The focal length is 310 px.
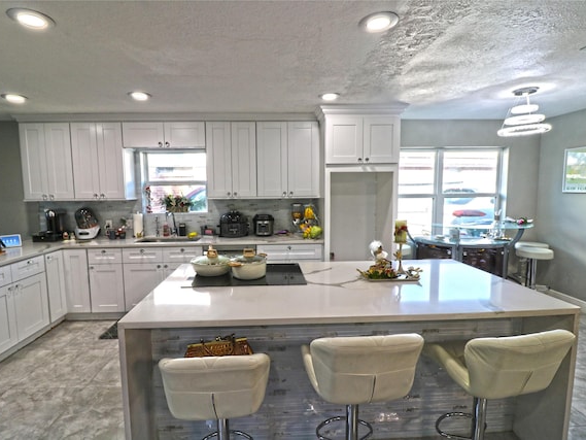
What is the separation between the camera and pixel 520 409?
6.36 ft

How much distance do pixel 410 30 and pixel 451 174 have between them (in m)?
3.24

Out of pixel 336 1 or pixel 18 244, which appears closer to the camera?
pixel 336 1

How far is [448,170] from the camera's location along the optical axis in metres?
4.59

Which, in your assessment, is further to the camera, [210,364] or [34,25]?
[34,25]

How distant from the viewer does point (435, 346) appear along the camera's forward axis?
66.4 inches

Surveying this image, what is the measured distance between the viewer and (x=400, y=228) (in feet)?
6.85

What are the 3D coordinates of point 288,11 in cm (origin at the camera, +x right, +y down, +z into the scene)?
(-2, -106, 159)

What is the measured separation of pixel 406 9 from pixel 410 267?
1.57m

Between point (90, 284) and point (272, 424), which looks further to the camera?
point (90, 284)

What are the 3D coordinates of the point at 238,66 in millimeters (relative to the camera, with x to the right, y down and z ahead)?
(-400, -1119, 2260)

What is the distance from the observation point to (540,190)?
178 inches

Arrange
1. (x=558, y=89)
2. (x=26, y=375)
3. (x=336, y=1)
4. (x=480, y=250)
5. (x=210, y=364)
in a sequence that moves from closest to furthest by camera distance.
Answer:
(x=210, y=364) → (x=336, y=1) → (x=26, y=375) → (x=558, y=89) → (x=480, y=250)

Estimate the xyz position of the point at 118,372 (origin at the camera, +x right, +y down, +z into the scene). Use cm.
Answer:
(-146, 128, 257)

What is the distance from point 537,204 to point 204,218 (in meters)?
4.68

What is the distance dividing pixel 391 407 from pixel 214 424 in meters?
1.06

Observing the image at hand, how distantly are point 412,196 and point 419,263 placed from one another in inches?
92.5

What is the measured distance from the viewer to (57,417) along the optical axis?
2.06 metres

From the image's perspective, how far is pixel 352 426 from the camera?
1.47 meters

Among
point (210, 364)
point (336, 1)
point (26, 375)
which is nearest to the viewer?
point (210, 364)

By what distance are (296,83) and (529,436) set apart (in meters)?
2.89

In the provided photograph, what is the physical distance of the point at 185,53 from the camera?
201 centimetres

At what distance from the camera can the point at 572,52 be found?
2.19 metres
